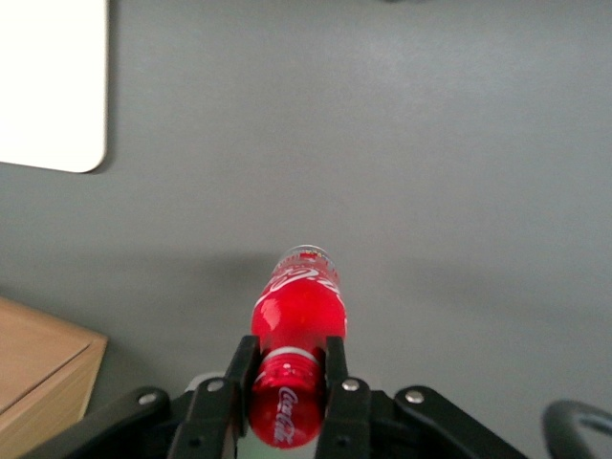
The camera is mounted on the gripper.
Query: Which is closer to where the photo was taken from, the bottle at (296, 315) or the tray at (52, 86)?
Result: the bottle
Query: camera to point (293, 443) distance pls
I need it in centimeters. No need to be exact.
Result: around 12 cm
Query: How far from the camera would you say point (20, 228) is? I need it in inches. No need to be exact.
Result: around 19 in
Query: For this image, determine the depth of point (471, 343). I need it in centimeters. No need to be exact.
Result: around 52 cm
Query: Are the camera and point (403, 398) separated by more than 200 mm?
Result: no
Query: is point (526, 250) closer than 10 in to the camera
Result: no
